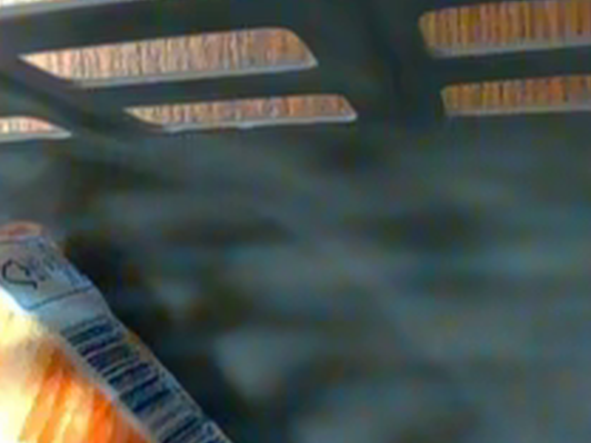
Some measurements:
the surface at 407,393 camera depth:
127 millimetres
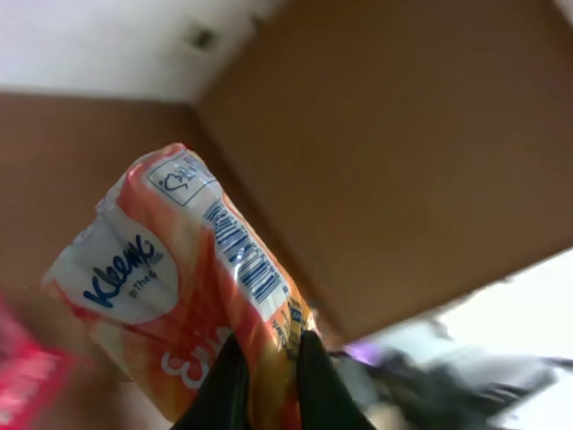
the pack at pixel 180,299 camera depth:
94 millimetres
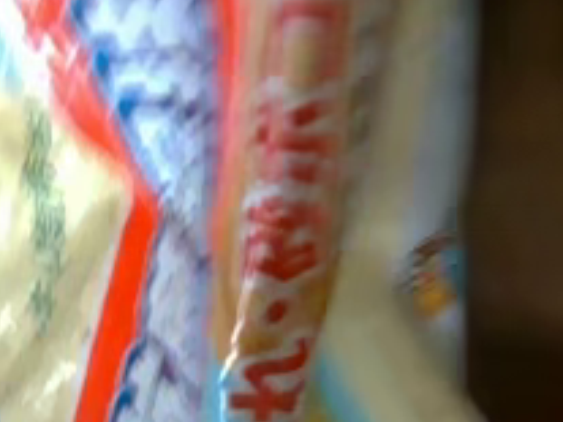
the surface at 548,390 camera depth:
135 millimetres
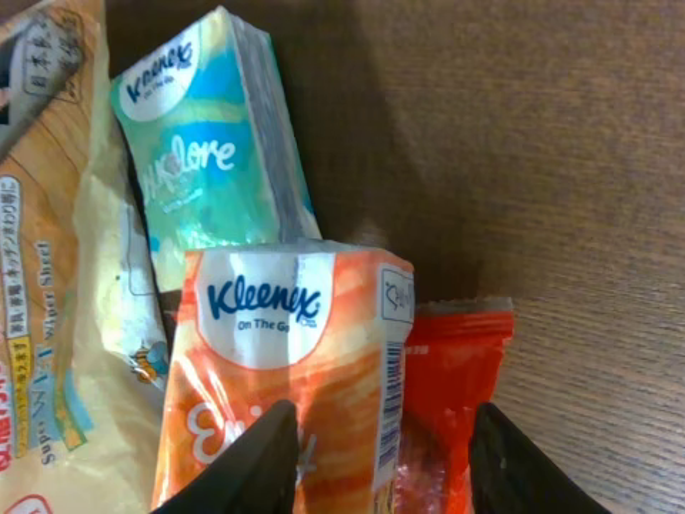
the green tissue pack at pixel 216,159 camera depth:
135 millimetres
